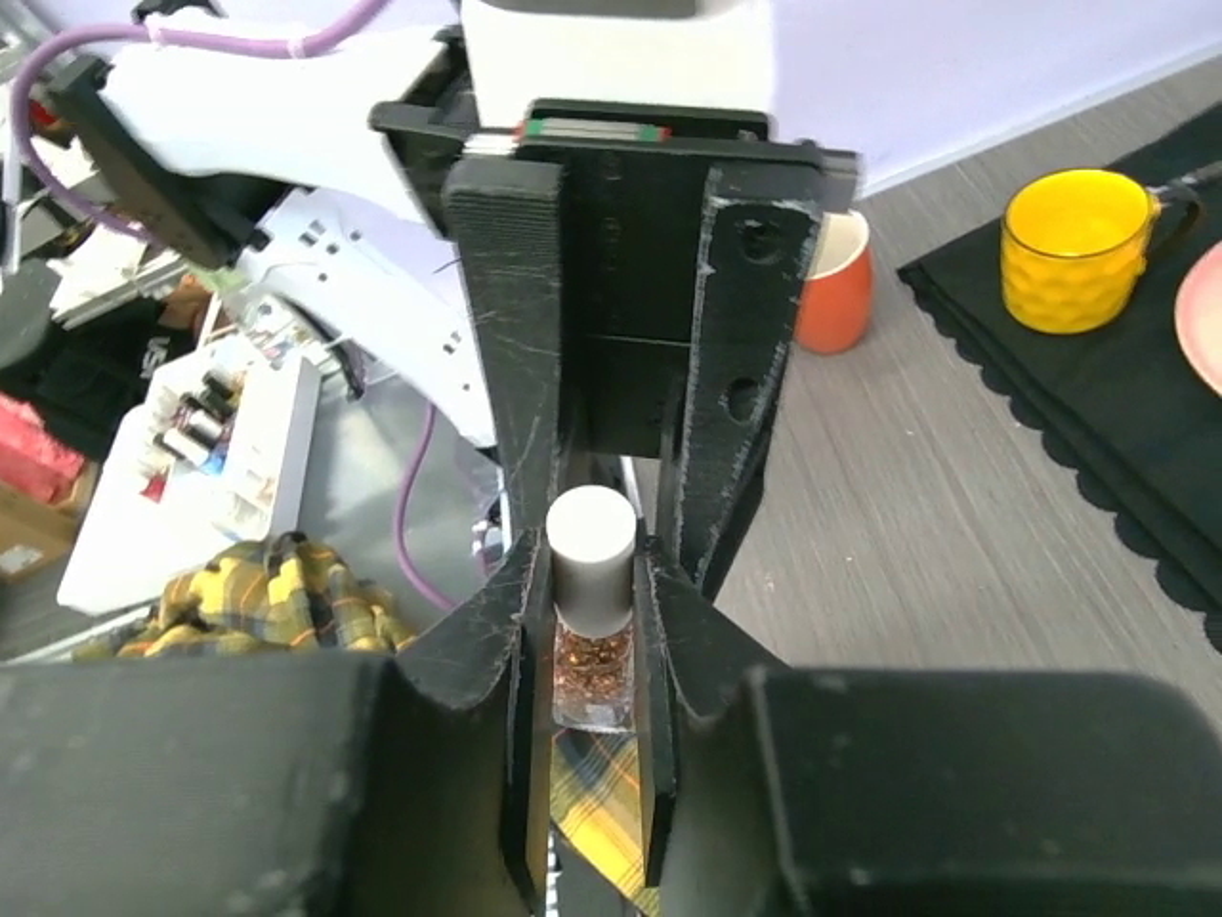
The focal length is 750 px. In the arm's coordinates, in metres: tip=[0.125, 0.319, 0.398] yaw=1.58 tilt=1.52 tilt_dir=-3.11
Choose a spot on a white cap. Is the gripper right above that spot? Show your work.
White cap: at (592, 520)
Going straight down, the gripper lands at: (836, 852)
Gap right in the picture ≈ 0.007 m, ignoring height (the point only appears left of the landing spot because of the viewpoint)
Gap up in the picture ≈ -0.006 m, ignoring height (the point only appears above the landing spot because of the viewpoint)
Picture right, in the arm's axes = (cos(yaw), sin(yaw)) = (cos(1.58), sin(1.58)) = (-0.009, 1.000)
Picture up, in the arm's axes = (-sin(yaw), cos(yaw)) = (-1.000, -0.009)
Move = gap right · picture right + gap up · picture up = 0.007 · (-0.009, 1.000) + (-0.006) · (-1.000, -0.009) = (0.006, 0.007) m
Goal = tip + move = (0.125, 0.319) + (0.006, 0.007) = (0.131, 0.326) m
Distance to move = √(0.006² + 0.007²) = 0.009 m
Lined up (within 0.02 m)? 0.009 < 0.02, so yes
